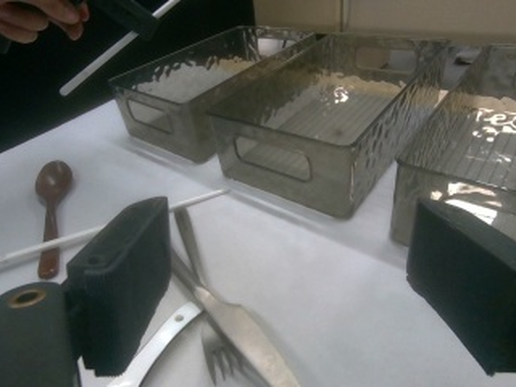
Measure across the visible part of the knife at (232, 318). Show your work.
Actual span ≈ 2.1 cm
Edge pixels: (219, 331), (244, 308)
Apparent span = √((244 − 219)² + (331 − 308)²) = 34 px
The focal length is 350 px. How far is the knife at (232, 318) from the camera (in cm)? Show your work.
Depth = focal length × actual span / apparent span = 350 × 2.1 / 34 = 21.6 cm
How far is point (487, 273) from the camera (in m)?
0.071
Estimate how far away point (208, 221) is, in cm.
32.9
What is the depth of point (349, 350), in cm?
21.9
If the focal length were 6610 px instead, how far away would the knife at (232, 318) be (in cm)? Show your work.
Depth = focal length × actual span / apparent span = 6610 × 2.1 / 34 = 408.3 cm
